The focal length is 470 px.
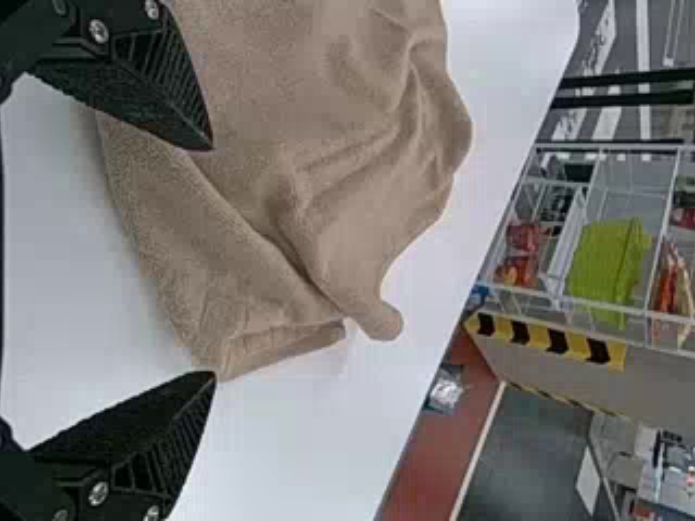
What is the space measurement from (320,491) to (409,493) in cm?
204.2

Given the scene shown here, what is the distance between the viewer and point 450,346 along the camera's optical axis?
7.885ft

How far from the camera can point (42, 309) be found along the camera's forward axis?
0.27 meters

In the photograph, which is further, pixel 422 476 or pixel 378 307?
pixel 422 476

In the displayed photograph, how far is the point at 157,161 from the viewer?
0.949 ft

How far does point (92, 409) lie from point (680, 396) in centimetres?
238.3

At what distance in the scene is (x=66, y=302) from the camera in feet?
0.91

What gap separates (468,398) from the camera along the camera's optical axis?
103.96 inches

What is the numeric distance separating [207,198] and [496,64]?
492 mm

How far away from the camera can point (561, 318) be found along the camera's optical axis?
2.09 metres

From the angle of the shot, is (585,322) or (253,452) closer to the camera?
(253,452)

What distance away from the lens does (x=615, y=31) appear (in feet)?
13.26

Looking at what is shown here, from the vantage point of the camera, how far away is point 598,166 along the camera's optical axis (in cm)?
173.0

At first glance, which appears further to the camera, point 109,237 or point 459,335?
point 459,335

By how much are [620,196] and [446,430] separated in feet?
4.84

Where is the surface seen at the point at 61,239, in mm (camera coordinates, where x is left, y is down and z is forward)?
(152, -11, 270)

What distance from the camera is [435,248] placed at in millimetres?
573

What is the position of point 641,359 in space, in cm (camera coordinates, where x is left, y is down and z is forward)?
(-130.8, 44.1, 196.0)

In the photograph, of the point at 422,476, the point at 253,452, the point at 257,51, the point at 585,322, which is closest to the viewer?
the point at 257,51

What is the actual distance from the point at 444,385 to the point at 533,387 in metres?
0.93

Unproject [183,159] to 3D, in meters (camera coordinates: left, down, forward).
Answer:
(0.098, -0.061, 0.297)

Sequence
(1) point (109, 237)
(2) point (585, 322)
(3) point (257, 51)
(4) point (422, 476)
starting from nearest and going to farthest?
1. (1) point (109, 237)
2. (3) point (257, 51)
3. (2) point (585, 322)
4. (4) point (422, 476)

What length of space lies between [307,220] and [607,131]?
4938 mm
